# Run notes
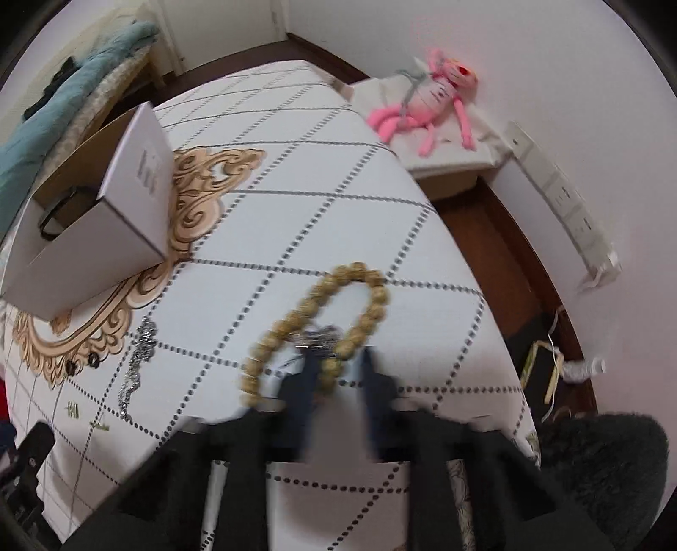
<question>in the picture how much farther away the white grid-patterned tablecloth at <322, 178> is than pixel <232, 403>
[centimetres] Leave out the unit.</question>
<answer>5.0</answer>
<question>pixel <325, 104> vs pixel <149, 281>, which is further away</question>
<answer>pixel <325, 104></answer>
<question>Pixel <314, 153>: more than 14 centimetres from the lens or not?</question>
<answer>Yes.</answer>
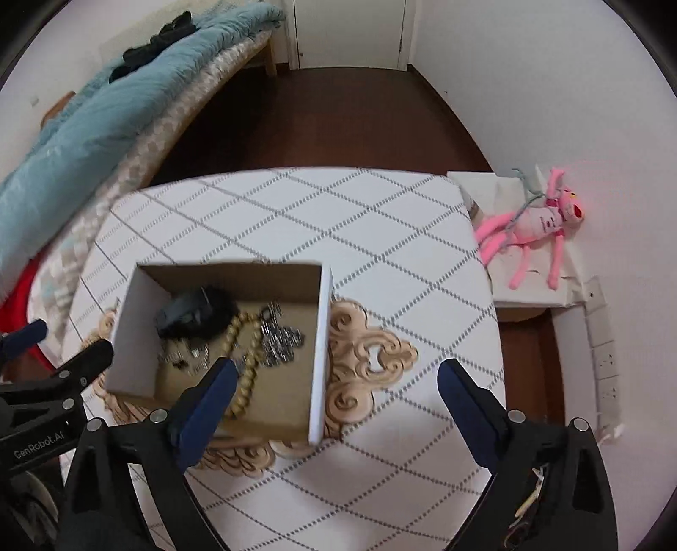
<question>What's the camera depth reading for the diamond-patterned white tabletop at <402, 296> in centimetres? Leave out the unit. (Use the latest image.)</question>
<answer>24.4</answer>
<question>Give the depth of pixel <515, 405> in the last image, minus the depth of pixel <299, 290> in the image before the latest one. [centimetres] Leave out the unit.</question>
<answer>42.7</answer>
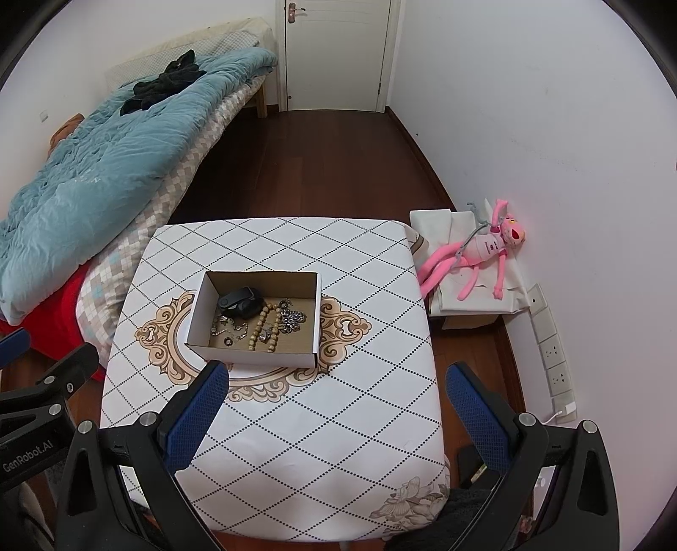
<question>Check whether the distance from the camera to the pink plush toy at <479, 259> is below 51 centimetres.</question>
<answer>No.</answer>
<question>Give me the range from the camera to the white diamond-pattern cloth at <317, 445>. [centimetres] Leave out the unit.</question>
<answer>30.2</answer>
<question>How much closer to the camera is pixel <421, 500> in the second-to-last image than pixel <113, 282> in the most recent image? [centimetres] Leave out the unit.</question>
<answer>24.1</answer>
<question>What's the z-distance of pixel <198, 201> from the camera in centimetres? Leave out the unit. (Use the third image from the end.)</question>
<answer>16.6</answer>
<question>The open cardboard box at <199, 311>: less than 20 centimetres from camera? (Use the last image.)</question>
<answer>No.</answer>
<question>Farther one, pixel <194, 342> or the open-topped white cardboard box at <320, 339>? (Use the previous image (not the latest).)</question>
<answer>pixel <194, 342></answer>
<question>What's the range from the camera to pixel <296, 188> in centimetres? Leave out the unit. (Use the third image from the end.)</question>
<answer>16.6</answer>
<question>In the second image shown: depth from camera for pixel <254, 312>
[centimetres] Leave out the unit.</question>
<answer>23.3</answer>
